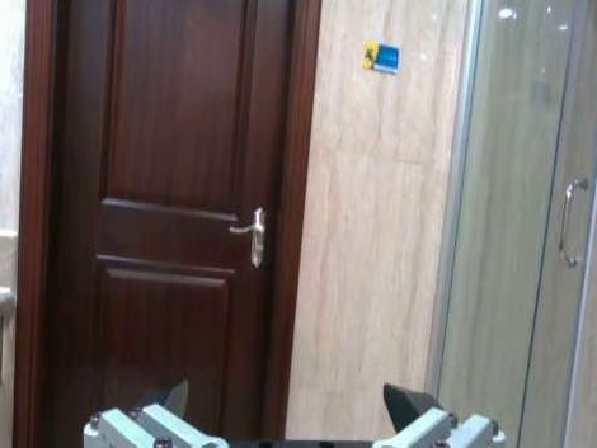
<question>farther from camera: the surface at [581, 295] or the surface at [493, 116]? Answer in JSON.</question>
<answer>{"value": "surface at [493, 116]"}</answer>
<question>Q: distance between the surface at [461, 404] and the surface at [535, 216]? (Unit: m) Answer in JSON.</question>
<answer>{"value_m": 0.49}</answer>
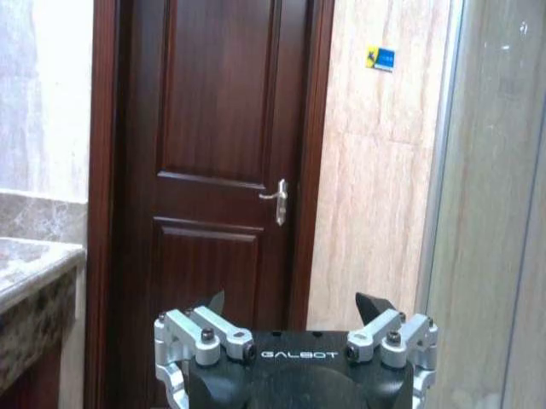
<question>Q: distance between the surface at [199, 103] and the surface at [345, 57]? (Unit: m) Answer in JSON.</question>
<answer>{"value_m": 0.61}</answer>
